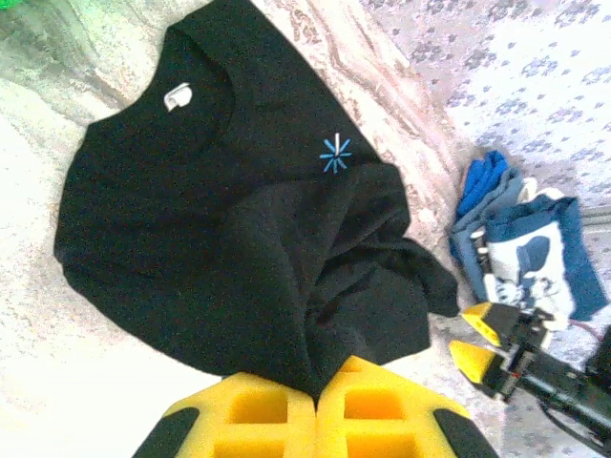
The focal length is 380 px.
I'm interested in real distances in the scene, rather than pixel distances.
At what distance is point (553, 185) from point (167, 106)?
2.603ft

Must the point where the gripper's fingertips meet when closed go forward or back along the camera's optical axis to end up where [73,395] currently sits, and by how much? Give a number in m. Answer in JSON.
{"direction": "forward", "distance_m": 0.183}

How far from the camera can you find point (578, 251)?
610 millimetres

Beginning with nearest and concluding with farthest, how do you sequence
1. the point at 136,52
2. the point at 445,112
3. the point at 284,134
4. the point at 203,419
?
the point at 203,419, the point at 136,52, the point at 284,134, the point at 445,112

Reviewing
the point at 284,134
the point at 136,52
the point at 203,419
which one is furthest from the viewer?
the point at 284,134

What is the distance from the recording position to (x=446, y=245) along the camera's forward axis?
0.64 meters

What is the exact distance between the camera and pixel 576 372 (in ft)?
1.47

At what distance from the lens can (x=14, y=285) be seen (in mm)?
262

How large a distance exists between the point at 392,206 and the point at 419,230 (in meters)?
0.13

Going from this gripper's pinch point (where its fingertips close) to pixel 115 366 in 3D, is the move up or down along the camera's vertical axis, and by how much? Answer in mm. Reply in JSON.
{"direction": "down", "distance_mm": 75}

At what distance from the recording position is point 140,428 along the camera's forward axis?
302 mm

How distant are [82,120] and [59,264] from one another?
0.12m

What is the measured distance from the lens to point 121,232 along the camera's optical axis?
0.995 feet

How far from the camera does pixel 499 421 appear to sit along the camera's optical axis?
687mm

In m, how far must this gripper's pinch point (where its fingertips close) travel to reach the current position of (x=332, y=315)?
0.31

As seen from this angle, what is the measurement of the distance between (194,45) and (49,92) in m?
0.14

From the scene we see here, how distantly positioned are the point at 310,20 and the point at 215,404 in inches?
20.70

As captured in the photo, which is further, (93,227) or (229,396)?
(93,227)

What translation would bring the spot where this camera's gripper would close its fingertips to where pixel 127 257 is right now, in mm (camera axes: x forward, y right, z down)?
(208, -149, -13)

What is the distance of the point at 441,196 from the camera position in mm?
649

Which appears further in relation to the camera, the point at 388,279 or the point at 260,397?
the point at 388,279

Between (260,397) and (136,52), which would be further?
(136,52)

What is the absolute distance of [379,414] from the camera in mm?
72

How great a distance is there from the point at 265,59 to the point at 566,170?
657 millimetres

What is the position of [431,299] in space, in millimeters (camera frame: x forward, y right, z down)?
(549, 177, 102)

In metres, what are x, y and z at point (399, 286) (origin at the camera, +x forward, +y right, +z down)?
(0.443, 0.106, 0.068)

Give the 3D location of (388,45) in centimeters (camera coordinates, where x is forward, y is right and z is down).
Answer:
(60.2, 12.6, -29.8)
